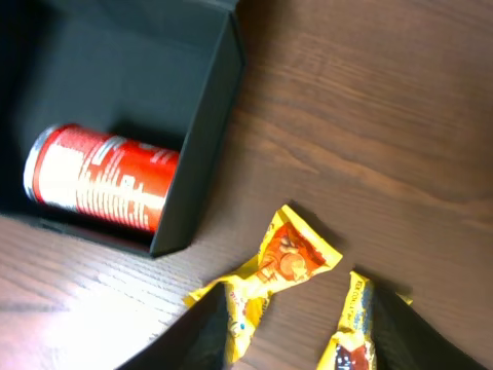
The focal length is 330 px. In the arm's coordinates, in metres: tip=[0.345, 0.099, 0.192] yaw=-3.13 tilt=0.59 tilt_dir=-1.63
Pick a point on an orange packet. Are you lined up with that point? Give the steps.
Orange packet: at (281, 256)
Going straight down, the gripper lands at: (285, 262)
Gap right in the picture: about -0.003 m
Gap up in the picture: about 0.005 m
Picture right, in the arm's axes = (cos(yaw), sin(yaw)) = (cos(-3.13), sin(-3.13)) = (-1.000, -0.012)
Picture up, in the arm's axes = (-sin(yaw), cos(yaw)) = (0.012, -1.000)
Move = gap right * picture right + gap up * picture up = -0.003 * (-1.000, -0.012) + 0.005 * (0.012, -1.000) = (0.003, -0.005) m
Target = tip + move = (0.345, 0.099) + (0.003, -0.005) = (0.348, 0.094) m
Length of the move = sqrt(0.003^2 + (-0.005)^2) = 0.006 m
Lined up (within 0.02 m)? 0.006 < 0.02, so yes
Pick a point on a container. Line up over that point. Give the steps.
Container: at (211, 134)
Going straight down, the gripper lands at: (285, 262)
Gap right in the picture: about -0.062 m
Gap up in the picture: about 0.101 m
Picture right, in the arm's axes = (cos(yaw), sin(yaw)) = (cos(-3.13), sin(-3.13)) = (-1.000, -0.012)
Picture up, in the arm's axes = (-sin(yaw), cos(yaw)) = (0.012, -1.000)
Move = gap right * picture right + gap up * picture up = -0.062 * (-1.000, -0.012) + 0.101 * (0.012, -1.000) = (0.063, -0.100) m
Target = tip + move = (0.345, 0.099) + (0.063, -0.100) = (0.408, -0.001) m
Length of the move = sqrt(0.063^2 + (-0.100)^2) = 0.118 m
Lined up before moving (within 0.02 m)? 0.118 >= 0.02, so no
